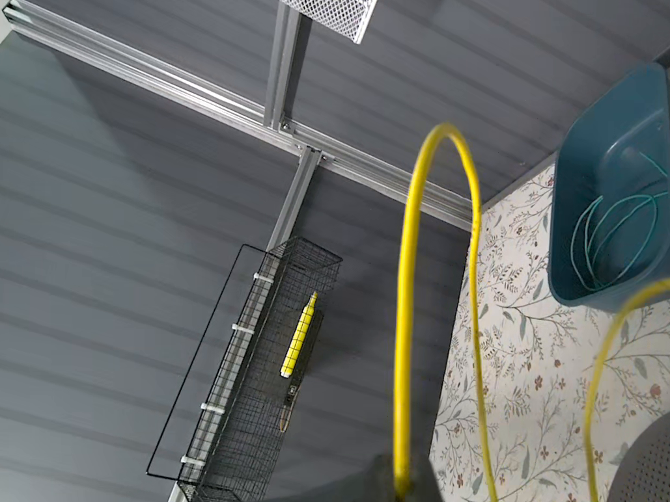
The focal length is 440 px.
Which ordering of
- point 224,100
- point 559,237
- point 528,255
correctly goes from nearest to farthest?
point 559,237 < point 528,255 < point 224,100

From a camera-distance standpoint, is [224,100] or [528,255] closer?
[528,255]

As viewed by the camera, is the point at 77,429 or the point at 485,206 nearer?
the point at 77,429

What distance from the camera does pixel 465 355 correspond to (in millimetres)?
746

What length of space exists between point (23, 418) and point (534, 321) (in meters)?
0.748

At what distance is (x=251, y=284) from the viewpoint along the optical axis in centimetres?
83.4

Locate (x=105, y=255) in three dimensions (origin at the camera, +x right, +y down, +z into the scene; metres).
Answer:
(-0.372, 0.004, 0.803)

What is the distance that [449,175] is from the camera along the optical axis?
0.886 metres

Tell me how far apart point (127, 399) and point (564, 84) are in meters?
0.799

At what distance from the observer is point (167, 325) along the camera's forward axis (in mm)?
793

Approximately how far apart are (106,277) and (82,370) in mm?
139

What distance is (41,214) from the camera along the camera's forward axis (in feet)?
2.629

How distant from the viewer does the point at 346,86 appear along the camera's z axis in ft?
2.458

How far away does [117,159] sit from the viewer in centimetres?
84.6

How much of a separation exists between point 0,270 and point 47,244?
6.8cm

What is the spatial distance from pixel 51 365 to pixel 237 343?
0.266 meters

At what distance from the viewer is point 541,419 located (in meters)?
0.503

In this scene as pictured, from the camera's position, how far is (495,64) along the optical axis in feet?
1.938

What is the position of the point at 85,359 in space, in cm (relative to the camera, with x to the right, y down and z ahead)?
(-37.7, 15.6, 76.1)

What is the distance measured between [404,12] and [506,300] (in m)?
0.429

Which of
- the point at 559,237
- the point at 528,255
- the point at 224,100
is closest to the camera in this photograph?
the point at 559,237

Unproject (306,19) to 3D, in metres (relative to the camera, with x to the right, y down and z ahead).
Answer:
(-0.038, -0.320, 0.645)

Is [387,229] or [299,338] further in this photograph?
[387,229]
